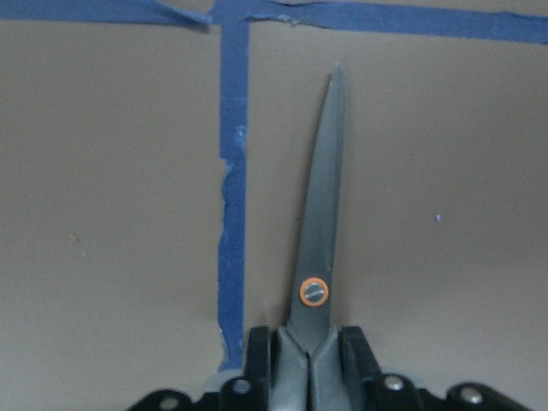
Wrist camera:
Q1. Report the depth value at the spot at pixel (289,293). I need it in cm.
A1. 15.4 cm

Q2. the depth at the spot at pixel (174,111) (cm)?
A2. 14.0 cm

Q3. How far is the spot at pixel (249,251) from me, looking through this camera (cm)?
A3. 15.0 cm

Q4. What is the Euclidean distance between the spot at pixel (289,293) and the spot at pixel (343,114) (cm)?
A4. 7.1 cm

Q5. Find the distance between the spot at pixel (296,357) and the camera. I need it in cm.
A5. 14.2 cm

